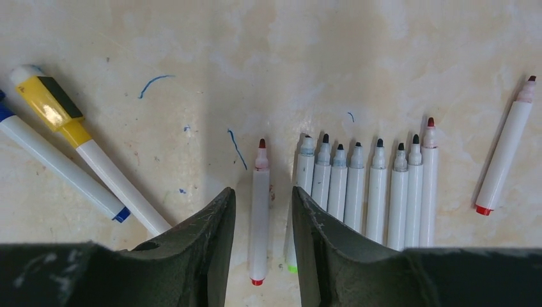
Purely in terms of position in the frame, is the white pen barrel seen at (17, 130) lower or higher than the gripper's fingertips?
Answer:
Higher
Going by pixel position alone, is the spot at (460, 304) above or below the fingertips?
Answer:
Below
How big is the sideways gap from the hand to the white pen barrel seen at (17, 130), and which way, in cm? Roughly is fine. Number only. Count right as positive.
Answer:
-12
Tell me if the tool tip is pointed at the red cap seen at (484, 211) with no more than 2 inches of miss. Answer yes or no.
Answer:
No
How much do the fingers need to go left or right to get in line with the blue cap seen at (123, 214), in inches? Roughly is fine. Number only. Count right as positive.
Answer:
-3
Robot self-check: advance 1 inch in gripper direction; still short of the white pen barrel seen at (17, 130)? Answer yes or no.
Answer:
No
